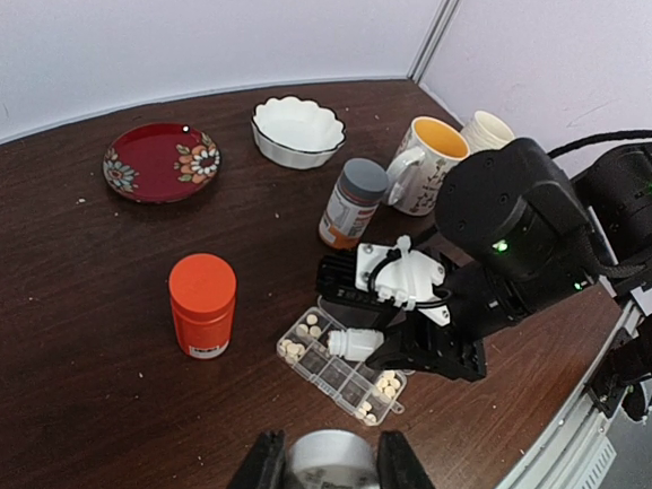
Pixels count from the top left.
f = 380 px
Q1. Give me the depth of point (211, 176).
A1. ~0.460 meters.

Q2. How much more depth does point (70, 97) have than point (109, 225)?
A2. ~0.072 meters.

Q3. Which one is closer up, point (210, 324) or point (460, 473)?
A3. Point (210, 324).

Q4. So how far away from us is point (12, 305) in this picture?
A4. ~0.304 meters.

Q5. Estimate how far from the lens point (438, 24) is.
A5. ~0.774 meters.

Q6. For the log: distance between point (211, 176) and point (460, 473)?
A6. ~0.451 meters.

Q7. What's the spatial distance between point (109, 225) and point (12, 305)?
A7. ~0.148 meters.

